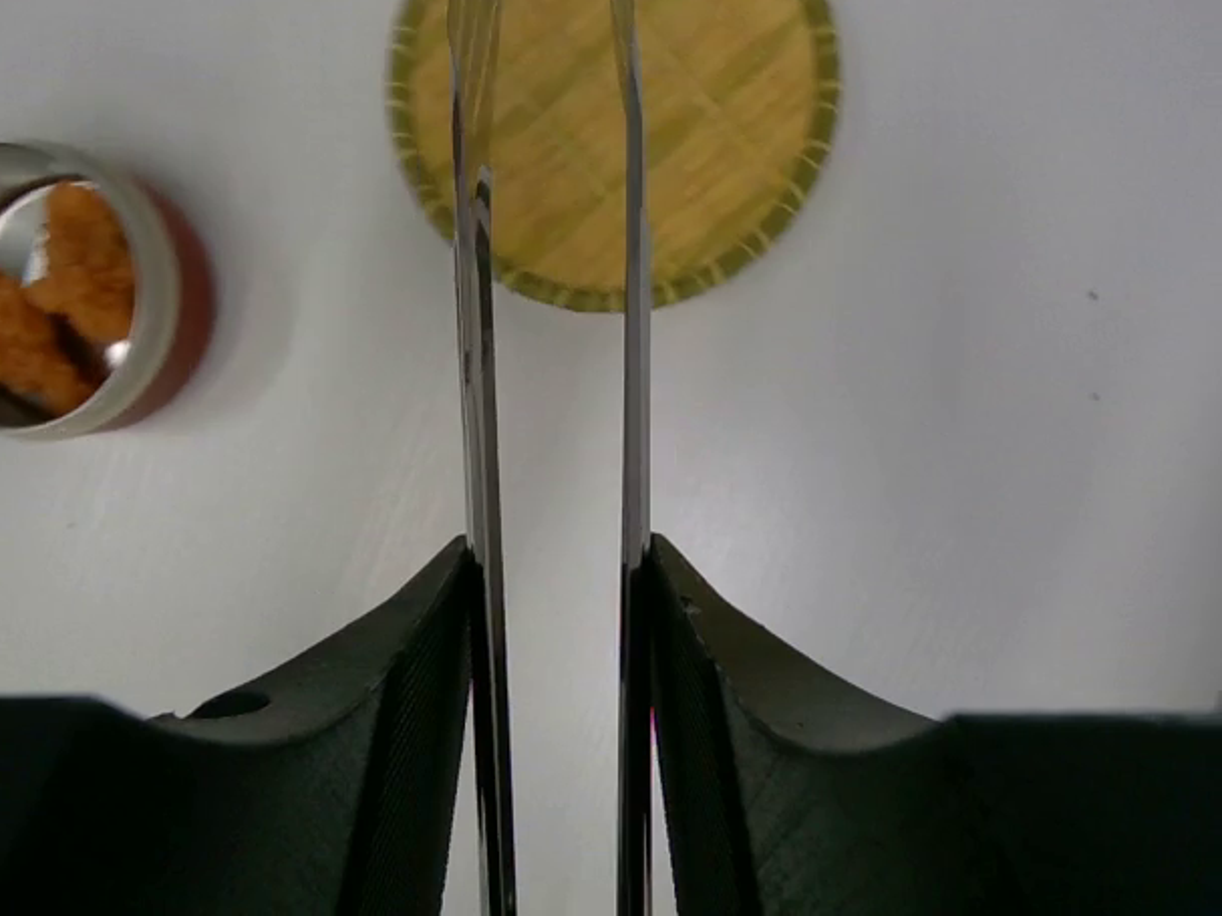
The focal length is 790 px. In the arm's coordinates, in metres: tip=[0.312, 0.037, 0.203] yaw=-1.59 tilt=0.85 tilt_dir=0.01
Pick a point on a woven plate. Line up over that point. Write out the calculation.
Woven plate: at (735, 25)
Spot straight below the gripper: (577, 474)
Offset right in the image ≈ 0.064 m
Offset up in the image ≈ 0.182 m
Image right, in the arm's axes = (cos(yaw), sin(yaw)) = (cos(-1.59), sin(-1.59)) = (-0.019, -1.000)
Image up, in the arm's axes = (-sin(yaw), cos(yaw)) = (1.000, -0.019)
Move = offset right × image right + offset up × image up = 0.064 × (-0.019, -1.000) + 0.182 × (1.000, -0.019) = (0.181, -0.067) m
New position = tip + move = (0.312, 0.037) + (0.181, -0.067) = (0.493, -0.030) m
Distance to move = √(0.181² + (-0.067)²) = 0.193 m
Lined up before moving (within 0.02 m)? 0.193 ≥ 0.02, so no
